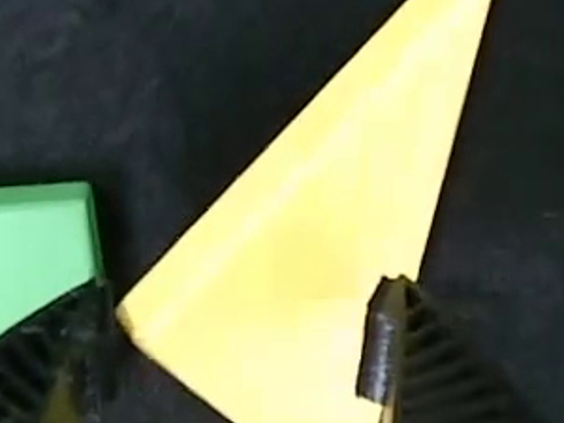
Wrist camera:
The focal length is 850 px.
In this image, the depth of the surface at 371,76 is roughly 12 cm.
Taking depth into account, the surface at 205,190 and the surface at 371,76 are 3 cm apart.
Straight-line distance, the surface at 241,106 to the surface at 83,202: 3 cm.
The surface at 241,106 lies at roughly 12 cm from the camera.
